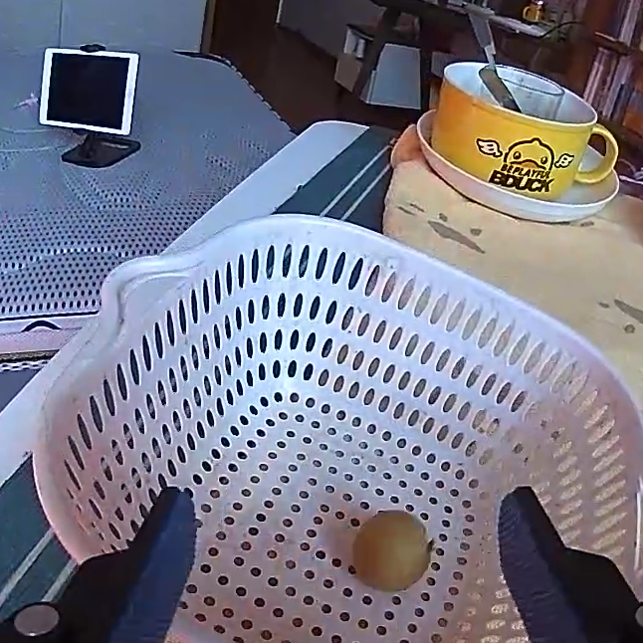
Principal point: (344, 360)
Roughly where is the kiwi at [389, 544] relative to the camera, in metres? Use x right, y up, z backward for the axes and give x, y, z.
Answer:
0.016, -0.067, -0.199
What is the position of the yellow duck mug in metres, measured from the camera along the axes x right, y up, z backward?
Answer:
0.145, 0.148, -0.431
